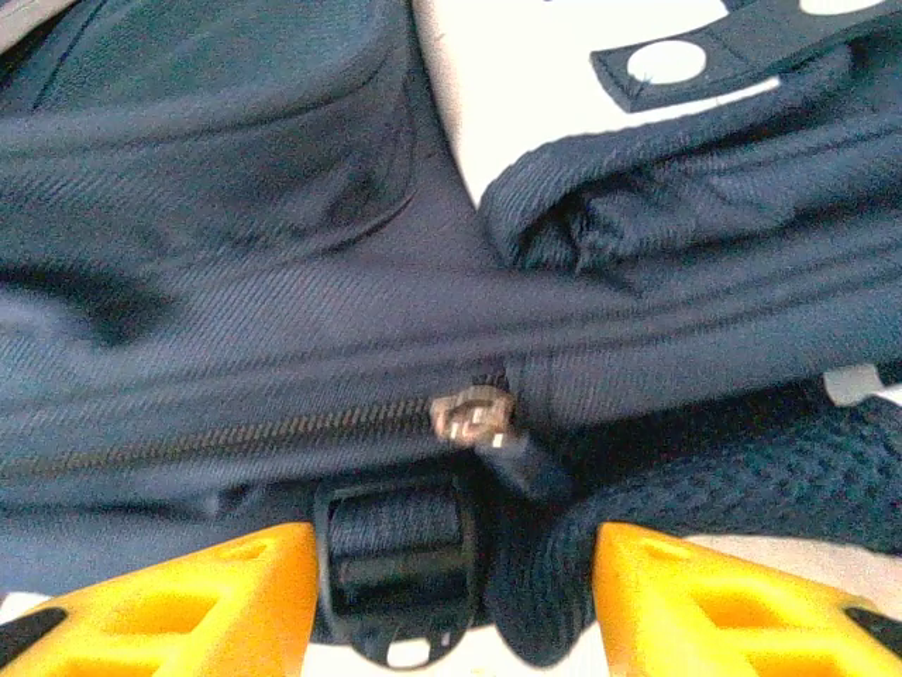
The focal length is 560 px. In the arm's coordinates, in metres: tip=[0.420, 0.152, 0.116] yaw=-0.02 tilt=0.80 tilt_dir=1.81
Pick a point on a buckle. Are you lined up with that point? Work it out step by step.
Buckle: at (395, 542)
Where the gripper would land if lowered vertically: (466, 551)
Error right in the picture ≈ -0.012 m
Error up in the picture ≈ 0.002 m
Picture right, in the arm's axes = (cos(yaw), sin(yaw)) = (cos(-0.02), sin(-0.02)) = (1.000, -0.020)
Picture up, in the arm's axes = (-sin(yaw), cos(yaw)) = (0.020, 1.000)
Move = error right × picture right + error up × picture up = -0.012 × (1.000, -0.020) + 0.002 × (0.020, 1.000) = (-0.012, 0.002) m
Goal = tip + move = (0.420, 0.152) + (-0.012, 0.002) = (0.408, 0.154) m
Length of the move = √((-0.012)² + 0.002²) = 0.012 m
Lined up (within 0.02 m)? 0.012 < 0.02, so yes
